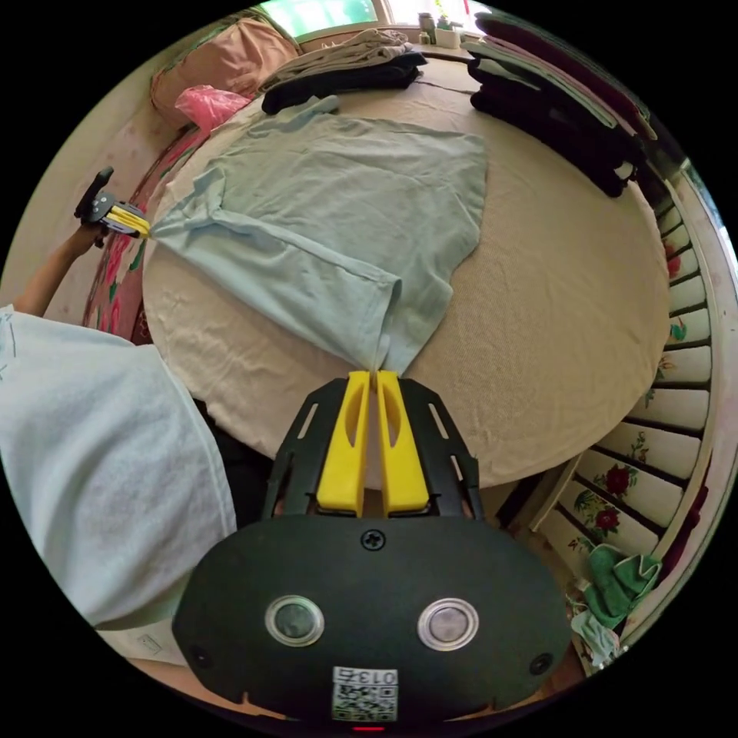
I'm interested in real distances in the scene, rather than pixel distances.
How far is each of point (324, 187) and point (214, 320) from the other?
0.245 m

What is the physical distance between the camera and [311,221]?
0.759ft

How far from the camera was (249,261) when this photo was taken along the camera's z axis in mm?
241

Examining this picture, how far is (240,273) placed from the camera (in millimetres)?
244

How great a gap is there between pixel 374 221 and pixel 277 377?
220mm

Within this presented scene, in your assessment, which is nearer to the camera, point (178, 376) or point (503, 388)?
point (503, 388)

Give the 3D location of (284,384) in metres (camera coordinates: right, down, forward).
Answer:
(-0.097, 0.011, 0.240)

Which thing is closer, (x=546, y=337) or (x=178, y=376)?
(x=546, y=337)

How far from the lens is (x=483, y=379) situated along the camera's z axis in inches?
8.11

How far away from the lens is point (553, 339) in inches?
7.51

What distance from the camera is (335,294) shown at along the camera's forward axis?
0.217 meters

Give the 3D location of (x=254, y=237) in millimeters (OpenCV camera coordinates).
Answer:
(-159, -193, 241)

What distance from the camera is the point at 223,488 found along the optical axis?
21.4 cm

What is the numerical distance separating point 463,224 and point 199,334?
1.282ft

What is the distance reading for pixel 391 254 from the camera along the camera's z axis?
0.217 metres

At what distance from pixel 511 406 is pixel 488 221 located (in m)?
0.223

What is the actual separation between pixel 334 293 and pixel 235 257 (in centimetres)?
17.8

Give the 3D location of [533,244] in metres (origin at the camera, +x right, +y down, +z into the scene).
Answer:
(0.209, -0.163, 0.191)

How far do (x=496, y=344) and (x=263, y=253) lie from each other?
0.306 metres

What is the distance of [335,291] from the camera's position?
0.217 meters

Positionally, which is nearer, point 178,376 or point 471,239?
point 471,239
